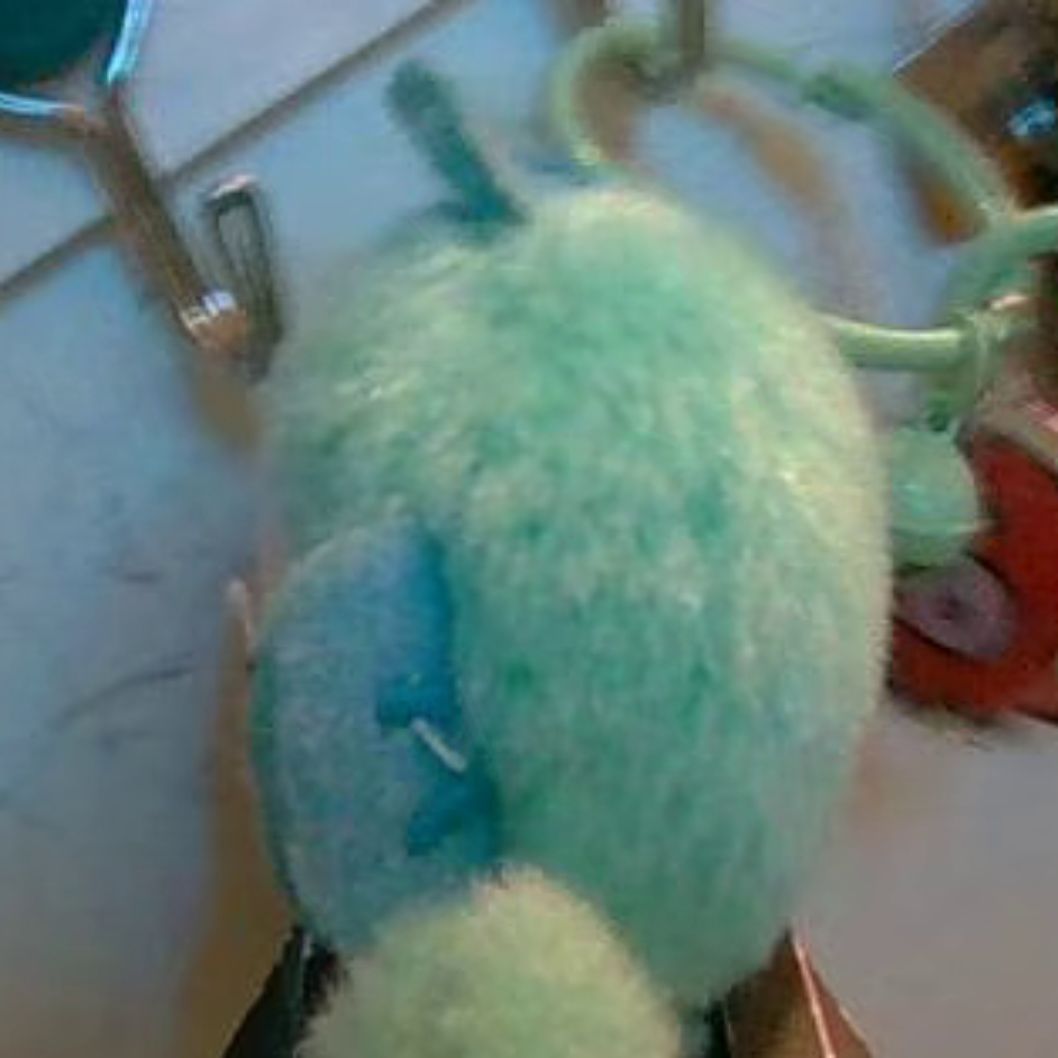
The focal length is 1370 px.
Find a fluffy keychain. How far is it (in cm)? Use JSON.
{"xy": [574, 641], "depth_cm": 6.6}
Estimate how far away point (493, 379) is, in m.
0.071
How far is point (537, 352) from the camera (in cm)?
7.1
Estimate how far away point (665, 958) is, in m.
0.068
